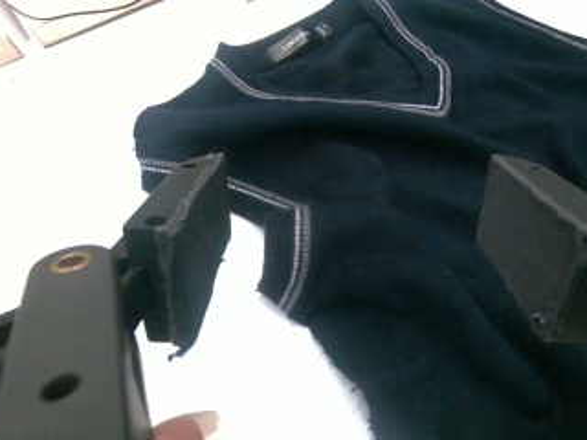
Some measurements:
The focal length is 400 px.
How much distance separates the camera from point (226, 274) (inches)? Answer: 9.3 in
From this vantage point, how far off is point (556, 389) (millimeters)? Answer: 178 mm
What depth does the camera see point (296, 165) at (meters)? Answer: 0.265 m
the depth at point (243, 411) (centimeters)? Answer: 19.3 cm
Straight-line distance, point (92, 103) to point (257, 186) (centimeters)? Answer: 16.7 cm
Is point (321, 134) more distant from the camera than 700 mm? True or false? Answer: False
